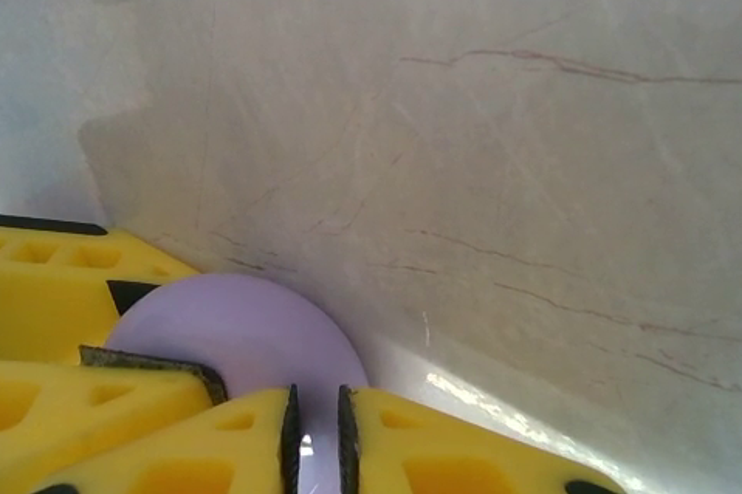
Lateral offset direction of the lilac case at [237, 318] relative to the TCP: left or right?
left
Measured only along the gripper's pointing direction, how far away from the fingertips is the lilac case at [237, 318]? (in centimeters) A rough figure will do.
about 1 cm
